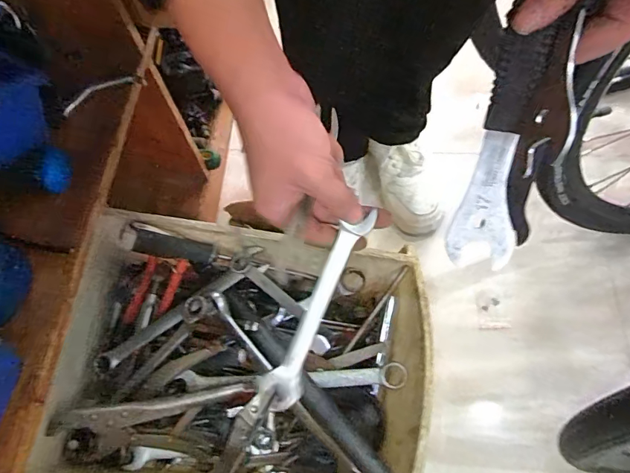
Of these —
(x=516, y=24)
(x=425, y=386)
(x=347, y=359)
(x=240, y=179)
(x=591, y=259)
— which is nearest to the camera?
(x=516, y=24)

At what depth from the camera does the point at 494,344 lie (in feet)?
2.212

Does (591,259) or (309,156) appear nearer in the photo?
(309,156)

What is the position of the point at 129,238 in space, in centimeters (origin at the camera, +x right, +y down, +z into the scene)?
(-20.4, 0.3, 46.6)

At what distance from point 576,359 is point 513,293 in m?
0.137

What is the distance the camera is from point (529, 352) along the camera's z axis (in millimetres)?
666

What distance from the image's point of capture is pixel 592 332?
0.659 metres

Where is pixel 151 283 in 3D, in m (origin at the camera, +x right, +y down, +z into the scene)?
(-0.203, 0.058, 0.522)

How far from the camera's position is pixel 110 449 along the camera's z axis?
1.607 feet

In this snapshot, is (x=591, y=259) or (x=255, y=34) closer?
(x=255, y=34)

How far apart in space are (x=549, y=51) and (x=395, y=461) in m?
0.432

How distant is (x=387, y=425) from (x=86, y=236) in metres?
0.408

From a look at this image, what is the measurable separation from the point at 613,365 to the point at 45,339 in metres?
0.754

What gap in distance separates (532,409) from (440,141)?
52.5 centimetres

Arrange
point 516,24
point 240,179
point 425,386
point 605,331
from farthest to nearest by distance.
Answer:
point 240,179 > point 605,331 > point 425,386 > point 516,24

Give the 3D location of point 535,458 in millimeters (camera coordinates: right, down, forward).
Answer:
(327, 328, 623)

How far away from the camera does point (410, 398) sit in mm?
495

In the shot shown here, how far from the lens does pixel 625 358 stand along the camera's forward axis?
64.6cm

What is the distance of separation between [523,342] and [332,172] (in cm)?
53.3

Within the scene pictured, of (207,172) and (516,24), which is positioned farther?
(207,172)

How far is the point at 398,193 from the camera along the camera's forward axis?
2.370ft

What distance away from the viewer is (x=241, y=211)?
627 mm

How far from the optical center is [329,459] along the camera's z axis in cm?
53.2
